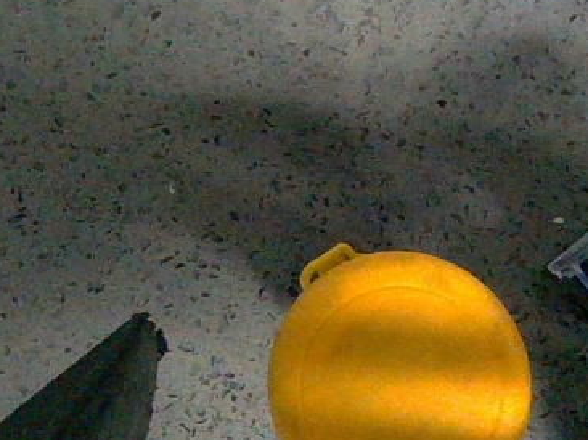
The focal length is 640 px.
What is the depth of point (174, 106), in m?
0.176
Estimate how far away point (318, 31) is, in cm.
17.9
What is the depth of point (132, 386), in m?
0.086
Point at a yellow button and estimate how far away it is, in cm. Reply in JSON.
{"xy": [399, 370], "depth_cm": 8.9}
